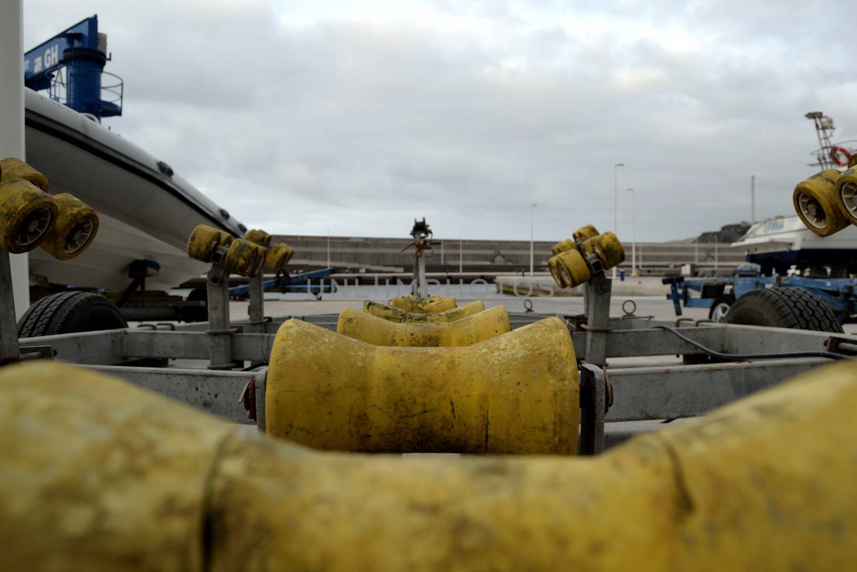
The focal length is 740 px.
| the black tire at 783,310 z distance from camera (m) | 1.552 |
